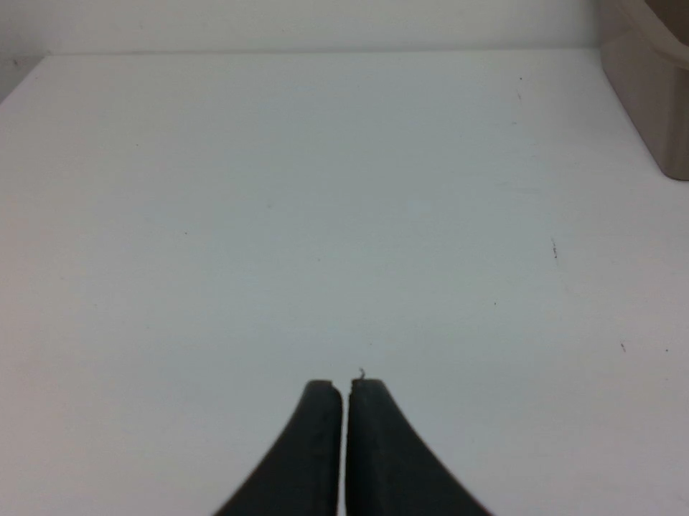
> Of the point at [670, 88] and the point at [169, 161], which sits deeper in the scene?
the point at [169, 161]
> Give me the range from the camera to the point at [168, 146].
446mm
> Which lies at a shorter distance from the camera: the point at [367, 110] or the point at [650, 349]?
the point at [650, 349]
